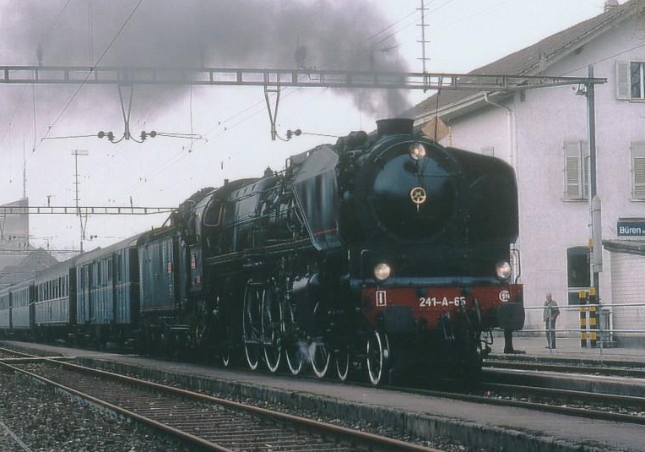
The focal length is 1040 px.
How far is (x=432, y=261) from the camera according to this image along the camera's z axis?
15.3 meters

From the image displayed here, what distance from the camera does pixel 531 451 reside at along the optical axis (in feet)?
28.5

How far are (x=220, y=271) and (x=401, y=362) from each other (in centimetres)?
684

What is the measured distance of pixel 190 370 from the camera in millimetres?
20580

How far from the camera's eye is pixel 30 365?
27.2 m

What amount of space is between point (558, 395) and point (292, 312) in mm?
5135

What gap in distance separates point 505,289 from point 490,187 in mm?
1595

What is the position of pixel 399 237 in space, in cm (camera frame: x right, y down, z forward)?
(112, 17, 1513)

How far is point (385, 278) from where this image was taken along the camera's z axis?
14.8 meters

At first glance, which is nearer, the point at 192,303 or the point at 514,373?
the point at 514,373

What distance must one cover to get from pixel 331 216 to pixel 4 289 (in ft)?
180

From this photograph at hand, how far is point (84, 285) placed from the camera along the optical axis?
37837 millimetres

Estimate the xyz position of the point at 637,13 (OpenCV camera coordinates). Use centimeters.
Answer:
(639, -432, 2098)

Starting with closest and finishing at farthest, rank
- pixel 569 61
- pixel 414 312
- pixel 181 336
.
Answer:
pixel 414 312 < pixel 181 336 < pixel 569 61

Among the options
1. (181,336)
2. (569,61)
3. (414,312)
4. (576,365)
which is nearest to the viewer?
(414,312)

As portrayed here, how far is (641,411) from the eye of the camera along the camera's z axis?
40.3 feet

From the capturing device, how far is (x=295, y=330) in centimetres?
1729

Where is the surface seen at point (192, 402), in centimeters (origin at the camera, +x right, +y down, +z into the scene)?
(-187, 254, 1504)

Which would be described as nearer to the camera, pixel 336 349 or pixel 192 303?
pixel 336 349

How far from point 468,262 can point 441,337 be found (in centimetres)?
124

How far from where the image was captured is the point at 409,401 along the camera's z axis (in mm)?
12545

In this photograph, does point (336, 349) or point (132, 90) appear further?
point (132, 90)

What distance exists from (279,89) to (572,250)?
14953 mm
